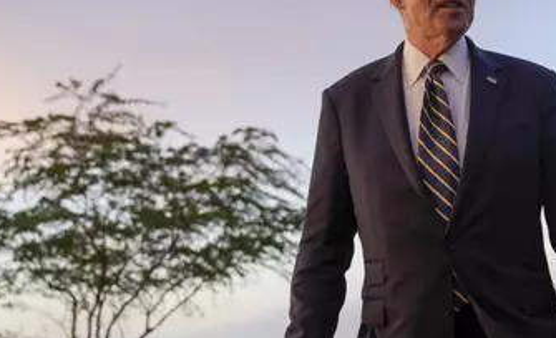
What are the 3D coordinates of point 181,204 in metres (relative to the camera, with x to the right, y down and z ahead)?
(-1.50, 0.56, 15.34)

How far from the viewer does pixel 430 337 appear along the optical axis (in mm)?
2056

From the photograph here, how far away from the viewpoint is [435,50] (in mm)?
2321

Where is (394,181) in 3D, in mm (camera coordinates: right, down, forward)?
(267, 29, 2191)

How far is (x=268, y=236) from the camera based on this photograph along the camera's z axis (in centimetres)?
1532

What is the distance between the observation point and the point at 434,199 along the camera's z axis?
7.06 feet

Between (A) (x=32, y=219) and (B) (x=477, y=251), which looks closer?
(B) (x=477, y=251)

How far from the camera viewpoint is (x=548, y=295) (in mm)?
2116

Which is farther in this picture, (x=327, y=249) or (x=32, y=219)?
(x=32, y=219)

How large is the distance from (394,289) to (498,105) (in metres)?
0.50

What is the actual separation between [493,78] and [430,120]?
0.18 metres

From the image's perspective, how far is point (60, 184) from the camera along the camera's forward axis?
585 inches

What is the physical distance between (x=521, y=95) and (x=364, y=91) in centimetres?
39

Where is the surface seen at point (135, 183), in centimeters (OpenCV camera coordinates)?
(-220, 22, 1523)

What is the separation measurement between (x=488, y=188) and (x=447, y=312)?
0.96 ft

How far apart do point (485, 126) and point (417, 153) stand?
0.17 metres

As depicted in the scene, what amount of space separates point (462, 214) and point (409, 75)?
0.42 meters

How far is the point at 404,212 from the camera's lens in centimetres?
215

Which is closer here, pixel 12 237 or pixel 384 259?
pixel 384 259

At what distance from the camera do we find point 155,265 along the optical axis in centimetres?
1517

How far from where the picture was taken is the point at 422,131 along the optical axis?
2238mm
